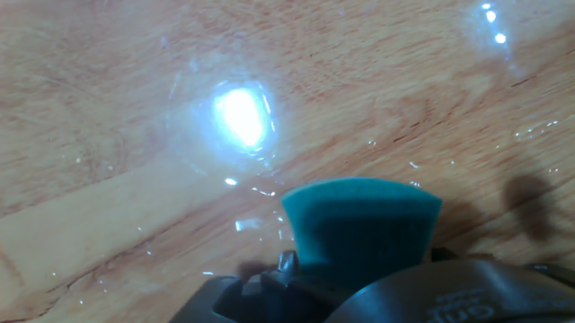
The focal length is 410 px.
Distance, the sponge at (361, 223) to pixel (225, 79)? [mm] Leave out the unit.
105
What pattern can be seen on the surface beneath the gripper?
It has a wood-grain pattern with darker streaks running diagonally.
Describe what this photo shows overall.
A close view looks down on a shiny surface with bright light reflections and small glints scattered over it. At the bottom, dark gripper parts are next to a spongy-looking object with a curved top edge.
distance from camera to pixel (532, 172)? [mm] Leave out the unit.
227
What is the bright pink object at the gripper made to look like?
It's teal, not pink, and looks like a sponge.
